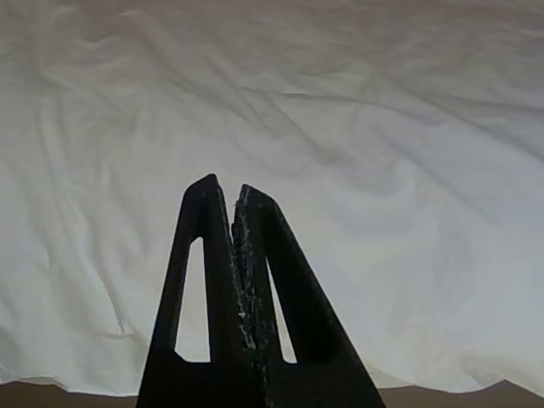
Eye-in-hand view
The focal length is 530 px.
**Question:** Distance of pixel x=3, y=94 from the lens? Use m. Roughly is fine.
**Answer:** Approximately 0.46 m

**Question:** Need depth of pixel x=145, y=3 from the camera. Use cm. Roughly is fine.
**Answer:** Approximately 64 cm

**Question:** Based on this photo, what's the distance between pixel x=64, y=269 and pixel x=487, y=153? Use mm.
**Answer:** Approximately 384 mm

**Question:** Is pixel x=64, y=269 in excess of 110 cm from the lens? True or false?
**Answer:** False

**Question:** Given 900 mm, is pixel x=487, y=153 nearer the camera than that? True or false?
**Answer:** True

